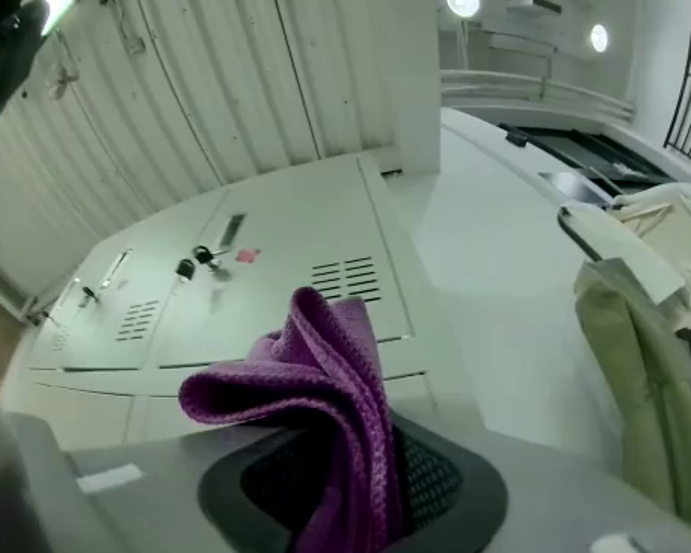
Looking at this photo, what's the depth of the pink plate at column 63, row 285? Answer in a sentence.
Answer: I can't see the pink plate here.
Point to any cloth.
Answer: column 334, row 410
How far is the point at column 270, row 379 from me, looking through this camera? Tell me briefly.
Answer: Looks like 7.8 cm.
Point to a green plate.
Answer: I don't see any green plate in this image.
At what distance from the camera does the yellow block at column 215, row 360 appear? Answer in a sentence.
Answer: I don't see the yellow block anywhere in the frame.
